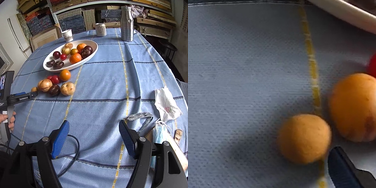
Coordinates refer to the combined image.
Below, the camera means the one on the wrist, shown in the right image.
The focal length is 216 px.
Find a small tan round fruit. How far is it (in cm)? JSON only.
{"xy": [305, 139], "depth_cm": 10.3}
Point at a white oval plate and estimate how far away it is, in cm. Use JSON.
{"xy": [327, 3], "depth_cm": 13.9}
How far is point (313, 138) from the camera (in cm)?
10.4
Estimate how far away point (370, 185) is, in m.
0.074
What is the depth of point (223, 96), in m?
0.138
